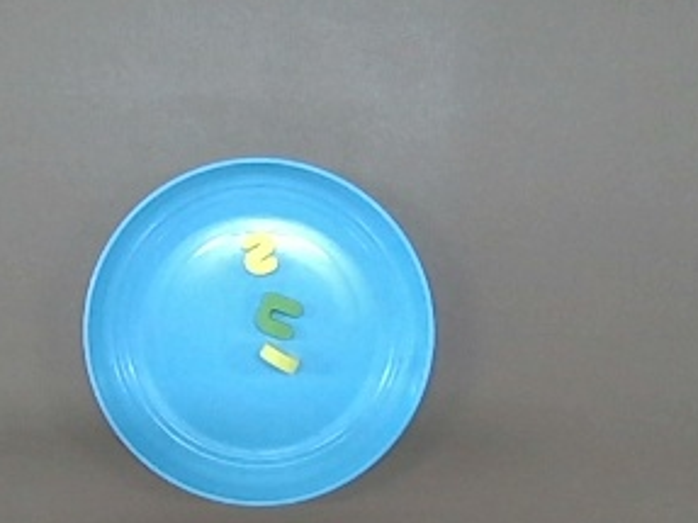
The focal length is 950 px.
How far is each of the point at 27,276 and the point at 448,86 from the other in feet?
0.869

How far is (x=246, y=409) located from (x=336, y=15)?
0.229m

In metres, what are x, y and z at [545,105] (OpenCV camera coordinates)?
(0.111, -0.087, 0.563)

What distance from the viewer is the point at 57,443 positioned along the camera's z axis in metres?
0.544

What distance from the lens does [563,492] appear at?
57.2cm

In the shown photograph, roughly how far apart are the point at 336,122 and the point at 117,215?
136mm

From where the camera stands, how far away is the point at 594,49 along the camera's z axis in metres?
0.564

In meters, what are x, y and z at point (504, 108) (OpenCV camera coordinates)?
(0.087, -0.085, 0.561)

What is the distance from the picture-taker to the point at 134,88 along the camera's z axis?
54.2cm

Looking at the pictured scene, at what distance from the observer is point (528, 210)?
565mm

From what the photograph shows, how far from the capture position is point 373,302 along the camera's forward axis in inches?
21.53

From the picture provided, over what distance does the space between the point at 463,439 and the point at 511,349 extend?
6.1cm

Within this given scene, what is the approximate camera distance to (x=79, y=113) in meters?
0.539

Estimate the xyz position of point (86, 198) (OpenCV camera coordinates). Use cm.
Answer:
(-15.2, -3.6, 54.1)

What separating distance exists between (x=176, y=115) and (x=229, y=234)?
0.074 metres

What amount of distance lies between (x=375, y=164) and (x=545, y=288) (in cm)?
12.4

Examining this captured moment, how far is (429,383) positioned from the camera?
22.17 inches

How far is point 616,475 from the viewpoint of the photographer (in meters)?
0.575

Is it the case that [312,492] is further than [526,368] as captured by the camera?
No
